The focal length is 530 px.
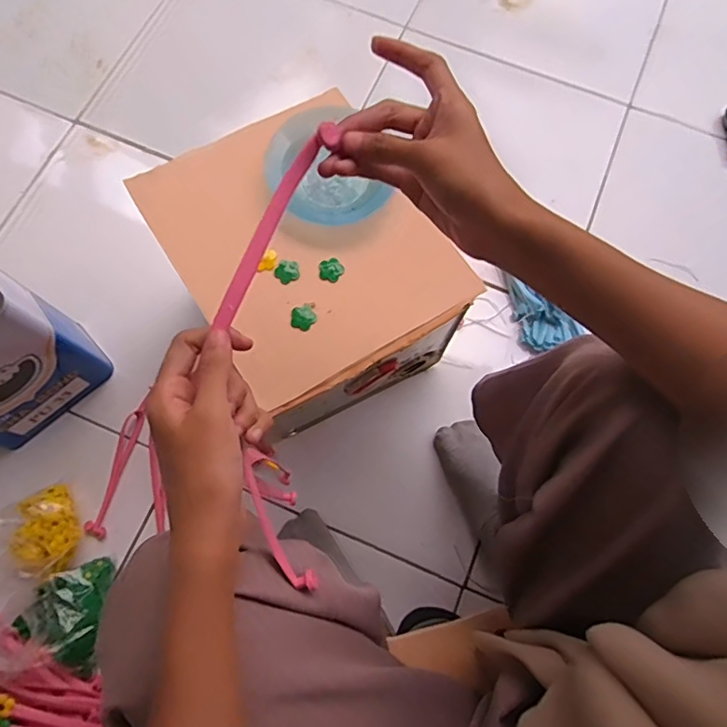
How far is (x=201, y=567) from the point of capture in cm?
26.1

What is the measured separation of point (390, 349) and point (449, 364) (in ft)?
0.879

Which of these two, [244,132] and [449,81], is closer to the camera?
[449,81]

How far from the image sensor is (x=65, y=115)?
2.680 ft

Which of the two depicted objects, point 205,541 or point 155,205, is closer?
point 205,541

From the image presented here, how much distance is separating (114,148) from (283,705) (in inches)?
31.66

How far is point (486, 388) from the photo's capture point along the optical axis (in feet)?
1.829

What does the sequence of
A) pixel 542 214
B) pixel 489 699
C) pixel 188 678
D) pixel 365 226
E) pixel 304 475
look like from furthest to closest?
1. pixel 304 475
2. pixel 365 226
3. pixel 489 699
4. pixel 542 214
5. pixel 188 678

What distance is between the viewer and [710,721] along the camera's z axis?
0.591 ft

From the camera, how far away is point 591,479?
35.2 cm

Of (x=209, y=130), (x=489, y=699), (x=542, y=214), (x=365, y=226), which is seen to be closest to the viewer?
(x=542, y=214)

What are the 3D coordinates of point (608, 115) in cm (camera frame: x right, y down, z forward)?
(39.1, -39.7, 85.0)

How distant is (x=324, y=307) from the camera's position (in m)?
0.496

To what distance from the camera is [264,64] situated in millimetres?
858

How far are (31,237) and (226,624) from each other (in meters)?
0.710

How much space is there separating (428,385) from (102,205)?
55.4 centimetres

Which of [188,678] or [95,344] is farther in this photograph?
[95,344]

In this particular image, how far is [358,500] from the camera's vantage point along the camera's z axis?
0.685 m

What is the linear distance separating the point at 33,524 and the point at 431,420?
497mm

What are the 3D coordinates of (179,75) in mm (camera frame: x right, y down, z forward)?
(-295, -460, 852)

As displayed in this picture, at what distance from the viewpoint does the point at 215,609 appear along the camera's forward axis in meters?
0.268

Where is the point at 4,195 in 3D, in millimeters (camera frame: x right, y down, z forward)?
(-518, -242, 767)

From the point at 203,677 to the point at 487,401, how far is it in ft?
1.227
